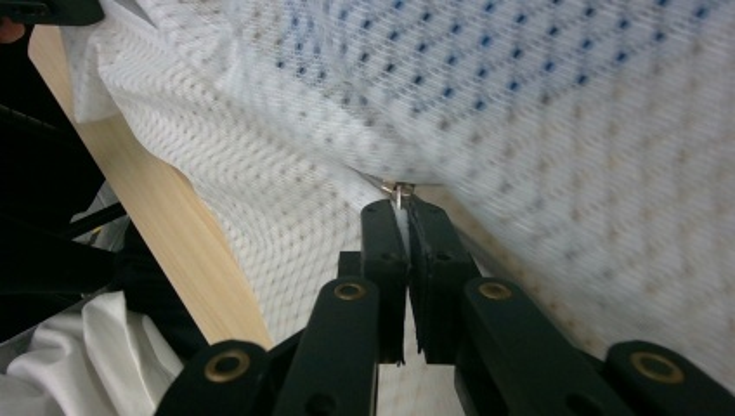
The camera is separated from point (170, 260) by 9 in.
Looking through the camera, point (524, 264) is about 5 in away.
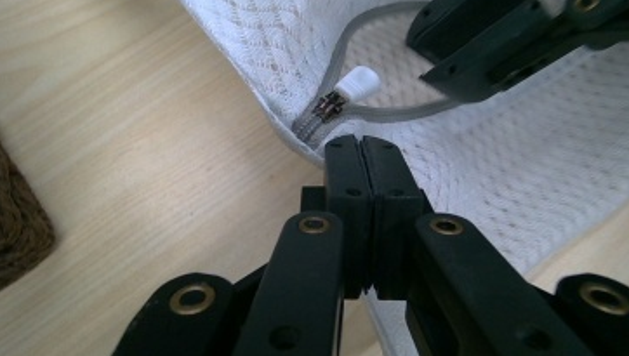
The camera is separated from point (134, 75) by 7 in.
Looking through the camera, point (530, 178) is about 6 in away.
